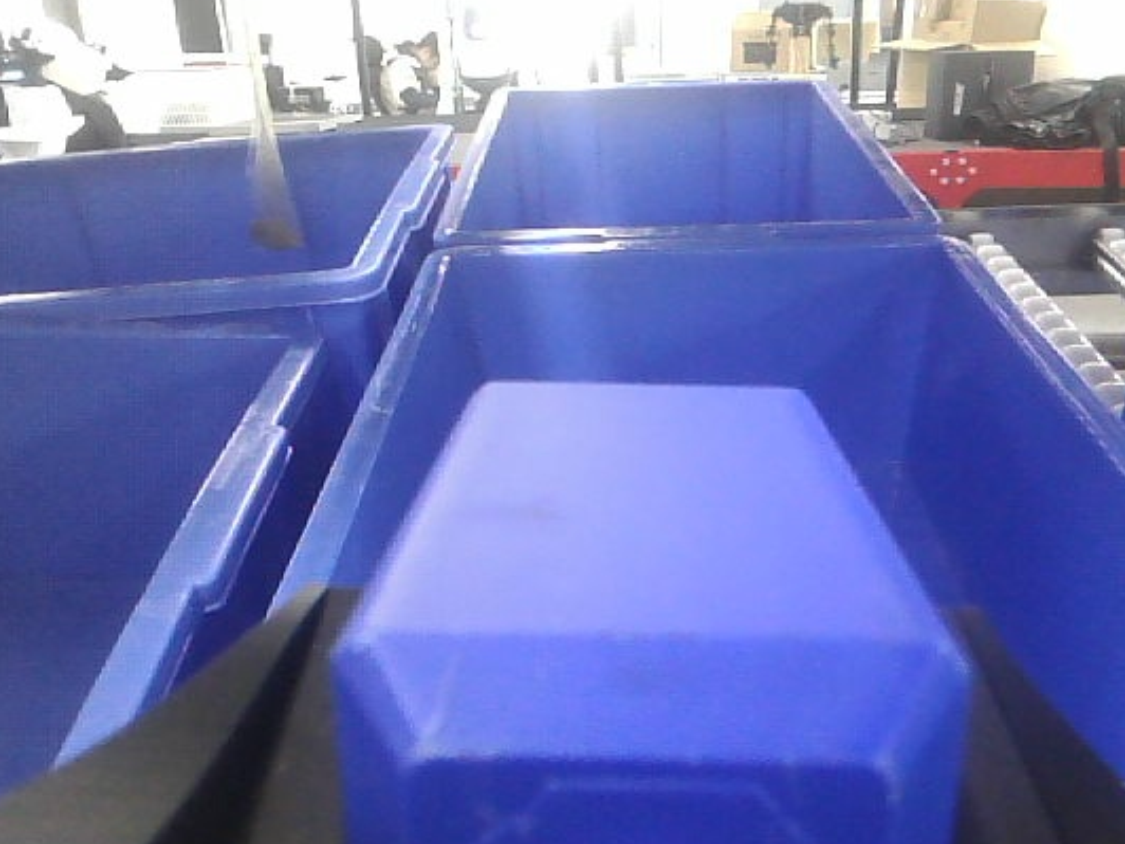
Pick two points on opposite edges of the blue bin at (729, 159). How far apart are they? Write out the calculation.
Actual size ≈ 33.7 cm
Edges: (464, 166), (886, 155)
Size in the image = √((886 - 464)² + (166 - 155)²) = 422 px
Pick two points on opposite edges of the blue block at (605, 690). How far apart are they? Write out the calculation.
Actual size ≈ 4.2 cm
Edges: (339, 690), (965, 690)
Size in the image = 965 - 339 = 626 px
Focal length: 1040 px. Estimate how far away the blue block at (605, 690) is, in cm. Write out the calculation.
Distance from the camera = focal length × actual size / size in the image = 1040 × 4.2 / 626 = 7.0 cm
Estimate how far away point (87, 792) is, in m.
0.073
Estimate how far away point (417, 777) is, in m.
0.064
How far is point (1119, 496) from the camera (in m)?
0.436
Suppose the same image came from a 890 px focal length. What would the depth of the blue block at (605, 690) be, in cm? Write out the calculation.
Distance from the camera = focal length × actual size / size in the image = 890 × 4.2 / 626 = 6.0 cm
